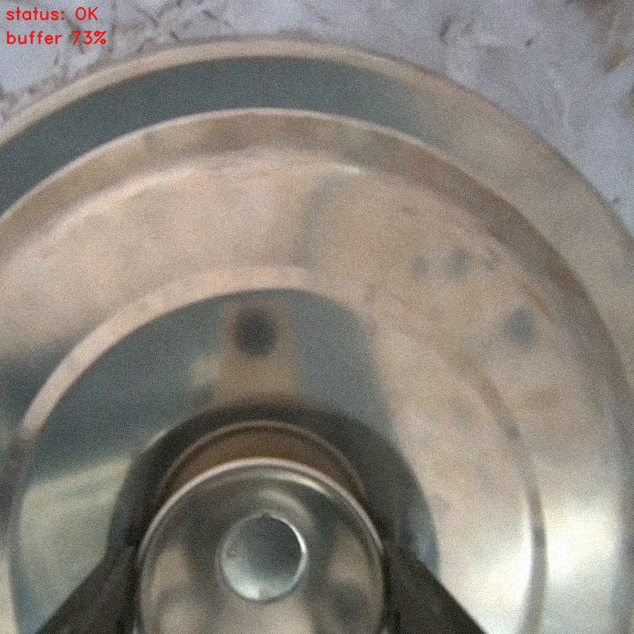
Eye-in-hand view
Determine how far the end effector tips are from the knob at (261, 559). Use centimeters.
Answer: 0.9 cm
